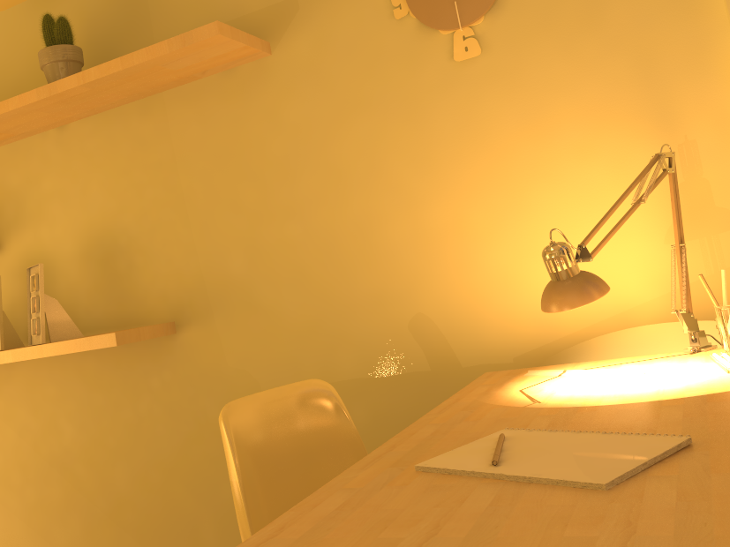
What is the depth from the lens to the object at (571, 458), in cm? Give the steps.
Edge pixels: (417, 469), (690, 439)
True size across the line of sight ~ 37.7 cm
Apparent size = sqrt((690 - 417)**2 + (469 - 439)**2) = 275 px
Focal length ~ 780 px
Depth = focal length * true size / apparent size = 780 * 37.7 / 275 = 106.9 cm
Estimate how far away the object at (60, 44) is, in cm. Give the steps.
Edge pixels: (49, 13), (49, 83)
True size across the line of sight ~ 23.2 cm
Apparent size = 83 - 13 = 70 px
Depth = focal length * true size / apparent size = 780 * 23.2 / 70 = 258.5 cm
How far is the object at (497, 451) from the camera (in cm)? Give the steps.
Edge pixels: (502, 433), (493, 466)
True size across the line of sight ~ 4.9 cm
Apparent size = sqrt((502 - 493)**2 + (466 - 433)**2) = 34 px
Depth = focal length * true size / apparent size = 780 * 4.9 / 34 = 112.4 cm
